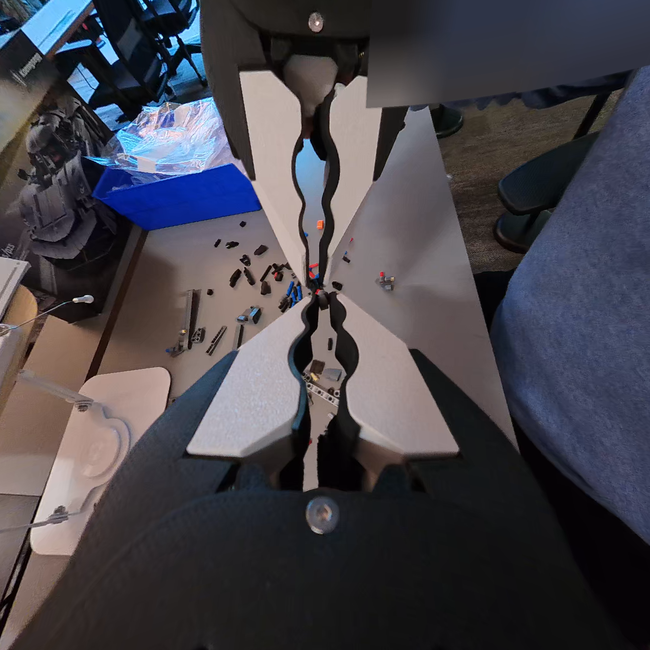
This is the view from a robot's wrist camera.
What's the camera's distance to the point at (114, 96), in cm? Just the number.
182.2
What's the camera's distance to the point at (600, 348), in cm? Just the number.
22.0
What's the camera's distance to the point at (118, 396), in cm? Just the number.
40.9
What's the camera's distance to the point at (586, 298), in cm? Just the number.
23.2
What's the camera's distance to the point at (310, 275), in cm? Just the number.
42.7
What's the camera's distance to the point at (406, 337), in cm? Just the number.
34.3
